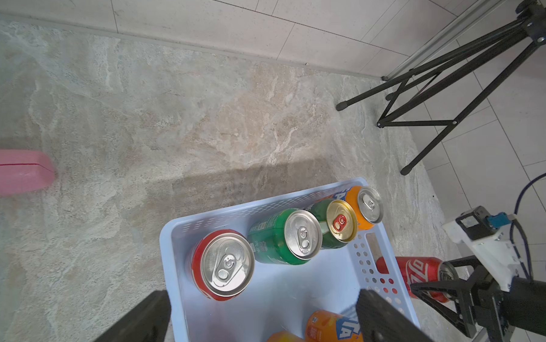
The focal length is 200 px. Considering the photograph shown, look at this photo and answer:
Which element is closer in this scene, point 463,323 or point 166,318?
point 166,318

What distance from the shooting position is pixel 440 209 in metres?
0.606

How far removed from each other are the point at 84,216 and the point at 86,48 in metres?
0.236

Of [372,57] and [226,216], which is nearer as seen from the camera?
[226,216]

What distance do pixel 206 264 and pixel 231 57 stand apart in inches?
14.89

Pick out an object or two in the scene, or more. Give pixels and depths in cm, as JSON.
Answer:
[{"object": "red can", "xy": [223, 264], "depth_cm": 18.4}]

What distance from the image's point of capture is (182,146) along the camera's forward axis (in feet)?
1.035

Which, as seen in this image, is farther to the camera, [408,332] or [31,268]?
[31,268]

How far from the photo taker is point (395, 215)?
50.6 centimetres

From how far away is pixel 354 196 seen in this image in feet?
0.970

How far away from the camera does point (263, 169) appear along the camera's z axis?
1.213 ft

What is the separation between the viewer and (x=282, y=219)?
23.5 centimetres

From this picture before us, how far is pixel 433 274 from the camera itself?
31.9cm

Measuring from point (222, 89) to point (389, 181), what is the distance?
45.5 cm

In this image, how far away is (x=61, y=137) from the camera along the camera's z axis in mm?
249

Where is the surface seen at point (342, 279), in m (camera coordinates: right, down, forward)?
(0.127, 0.187, 0.371)

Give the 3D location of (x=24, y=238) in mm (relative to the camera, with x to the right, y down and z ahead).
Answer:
(-270, 68, 204)

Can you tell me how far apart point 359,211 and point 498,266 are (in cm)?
17.7
